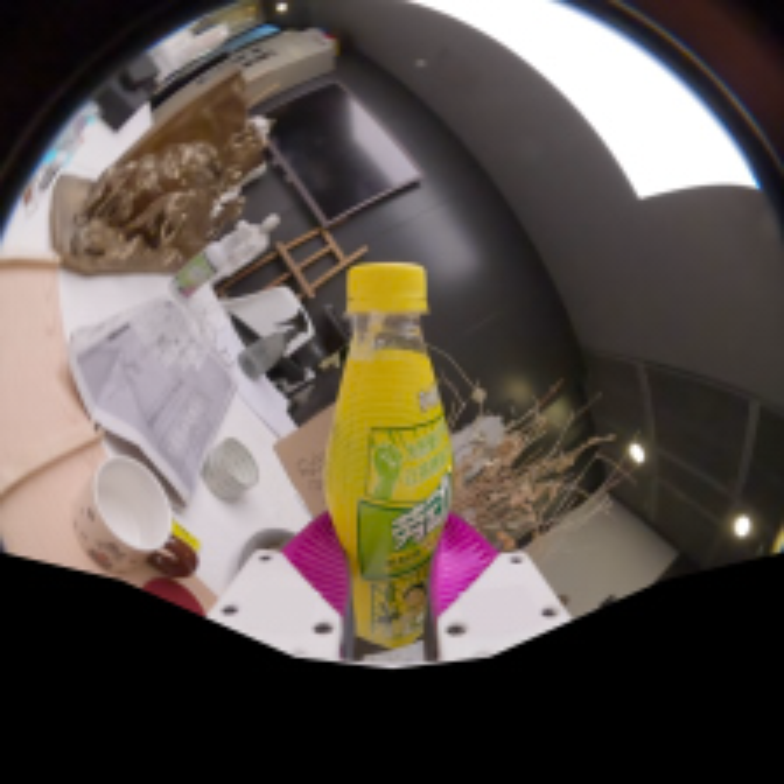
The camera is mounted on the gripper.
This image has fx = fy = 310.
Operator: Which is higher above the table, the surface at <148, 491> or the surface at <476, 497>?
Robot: the surface at <476, 497>
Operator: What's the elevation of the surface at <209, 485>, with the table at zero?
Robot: 0 mm
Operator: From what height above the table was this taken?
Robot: 315 mm
